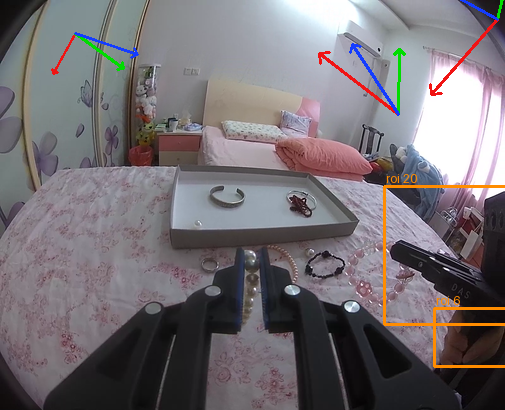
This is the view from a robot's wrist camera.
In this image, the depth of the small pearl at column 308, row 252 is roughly 28 cm.
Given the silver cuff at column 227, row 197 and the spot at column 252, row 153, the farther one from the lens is the spot at column 252, row 153.
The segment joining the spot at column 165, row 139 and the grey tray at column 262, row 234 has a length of 185 cm.
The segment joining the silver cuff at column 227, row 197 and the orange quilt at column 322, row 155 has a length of 112 cm.
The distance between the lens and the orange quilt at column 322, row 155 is 128 cm.
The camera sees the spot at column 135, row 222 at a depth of 27 cm.
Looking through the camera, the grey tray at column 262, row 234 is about 27 cm away.
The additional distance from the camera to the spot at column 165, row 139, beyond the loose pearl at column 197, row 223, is 145 cm.
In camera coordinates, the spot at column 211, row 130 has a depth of 192 cm.
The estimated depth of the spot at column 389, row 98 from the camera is 215 cm.
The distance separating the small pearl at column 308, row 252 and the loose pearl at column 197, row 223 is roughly 17 cm.
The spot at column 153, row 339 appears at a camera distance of 5 cm.
